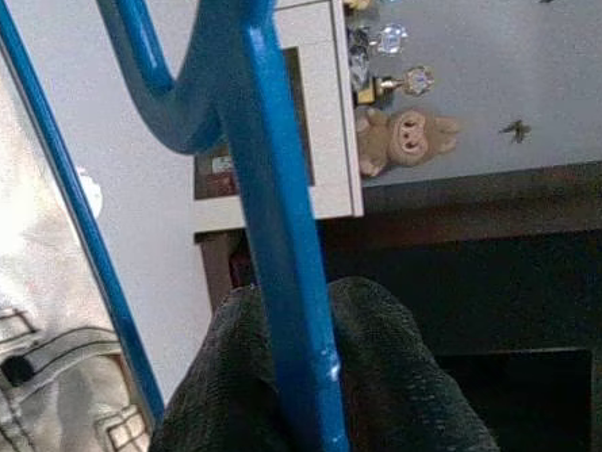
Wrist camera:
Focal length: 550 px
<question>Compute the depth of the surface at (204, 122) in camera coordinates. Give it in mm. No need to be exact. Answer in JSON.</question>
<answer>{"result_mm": 65}</answer>
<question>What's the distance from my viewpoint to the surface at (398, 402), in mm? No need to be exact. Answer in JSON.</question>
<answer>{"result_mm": 61}</answer>
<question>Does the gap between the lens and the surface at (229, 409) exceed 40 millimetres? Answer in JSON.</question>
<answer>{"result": true}</answer>
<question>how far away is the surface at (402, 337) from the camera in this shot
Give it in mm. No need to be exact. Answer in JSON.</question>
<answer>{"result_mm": 72}</answer>
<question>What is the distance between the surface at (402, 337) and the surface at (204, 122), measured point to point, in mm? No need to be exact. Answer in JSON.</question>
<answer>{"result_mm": 37}</answer>
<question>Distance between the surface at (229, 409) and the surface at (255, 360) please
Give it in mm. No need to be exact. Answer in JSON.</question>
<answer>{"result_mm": 9}</answer>
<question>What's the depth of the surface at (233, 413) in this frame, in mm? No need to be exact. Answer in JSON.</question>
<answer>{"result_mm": 60}</answer>
